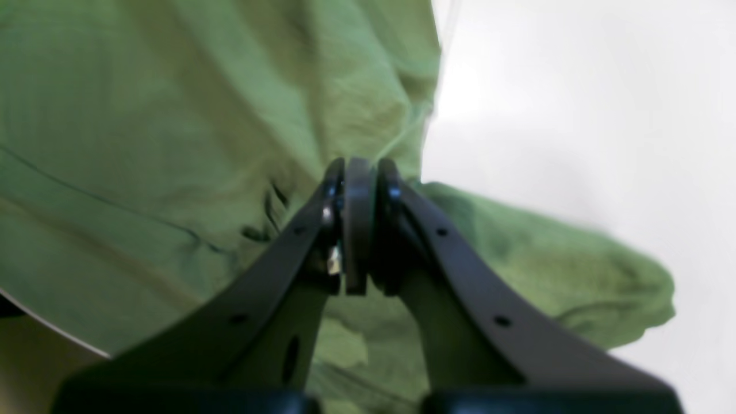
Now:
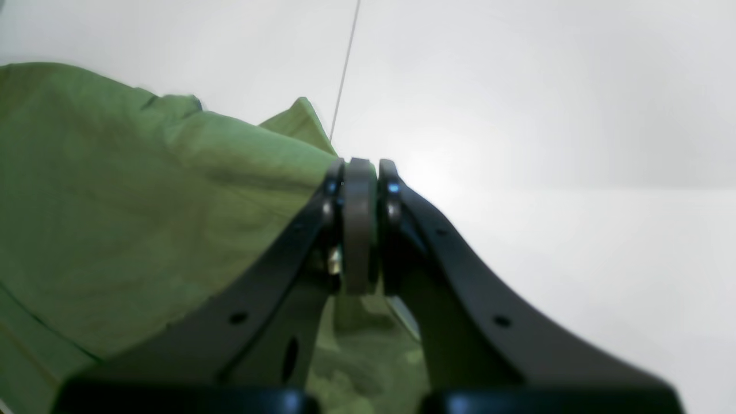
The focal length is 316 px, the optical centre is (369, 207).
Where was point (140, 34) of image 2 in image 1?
out of view
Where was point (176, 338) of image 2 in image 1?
on the gripper
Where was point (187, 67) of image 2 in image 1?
out of view
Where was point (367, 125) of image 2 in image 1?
out of view
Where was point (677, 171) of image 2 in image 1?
out of view
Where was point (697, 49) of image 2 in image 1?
out of view
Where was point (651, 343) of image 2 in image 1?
out of view
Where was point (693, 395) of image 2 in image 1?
out of view
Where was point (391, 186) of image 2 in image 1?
on the gripper
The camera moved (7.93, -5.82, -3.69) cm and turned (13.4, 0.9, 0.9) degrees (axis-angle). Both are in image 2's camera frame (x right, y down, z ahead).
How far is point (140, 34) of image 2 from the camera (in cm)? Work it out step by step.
Same point in image 1: out of view, so can't triangulate
Depth by eye ≈ 25.9 cm
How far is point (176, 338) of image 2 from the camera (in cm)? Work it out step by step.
Same point in image 1: it moves with the camera, so can't triangulate
Depth by eye ≈ 5.2 cm
